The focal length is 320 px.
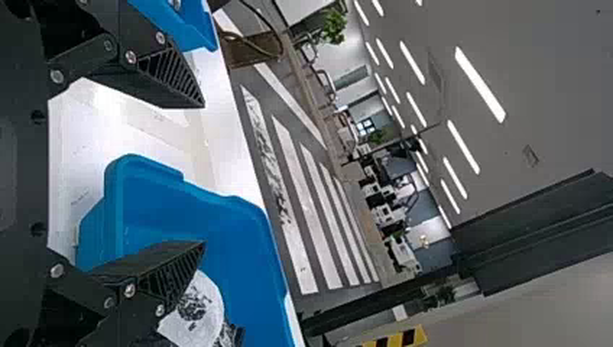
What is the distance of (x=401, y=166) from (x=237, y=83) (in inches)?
259.31

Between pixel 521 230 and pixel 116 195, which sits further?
pixel 521 230

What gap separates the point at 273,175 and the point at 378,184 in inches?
265.54

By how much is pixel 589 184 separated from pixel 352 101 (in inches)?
266.82

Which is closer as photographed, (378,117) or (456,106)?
(456,106)

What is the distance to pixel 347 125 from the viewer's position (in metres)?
7.933

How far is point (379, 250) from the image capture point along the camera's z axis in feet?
23.376

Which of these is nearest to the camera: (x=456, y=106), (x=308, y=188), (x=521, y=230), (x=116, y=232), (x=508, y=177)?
(x=116, y=232)

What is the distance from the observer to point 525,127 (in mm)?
3713

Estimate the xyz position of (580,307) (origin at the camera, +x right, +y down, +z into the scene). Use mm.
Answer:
(1532, 771, 1776)

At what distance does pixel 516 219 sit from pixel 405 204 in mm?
8389

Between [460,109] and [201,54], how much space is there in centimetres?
570.1

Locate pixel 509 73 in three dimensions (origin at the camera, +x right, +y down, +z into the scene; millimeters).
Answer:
(2221, -1112, 3490)

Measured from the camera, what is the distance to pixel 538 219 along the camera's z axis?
1.400m

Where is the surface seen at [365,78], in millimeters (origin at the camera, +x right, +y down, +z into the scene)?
(1335, -2325, 7811)

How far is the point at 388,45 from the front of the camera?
7153mm

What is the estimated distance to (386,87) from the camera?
754.4 cm

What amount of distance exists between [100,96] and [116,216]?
0.699 ft

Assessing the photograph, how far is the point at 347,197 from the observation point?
6.953 metres

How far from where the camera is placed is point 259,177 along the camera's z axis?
2737mm

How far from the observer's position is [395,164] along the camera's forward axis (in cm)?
893.9

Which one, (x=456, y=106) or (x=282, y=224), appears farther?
(x=456, y=106)

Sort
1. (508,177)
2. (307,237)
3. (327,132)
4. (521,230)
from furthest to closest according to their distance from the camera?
(327,132)
(508,177)
(307,237)
(521,230)
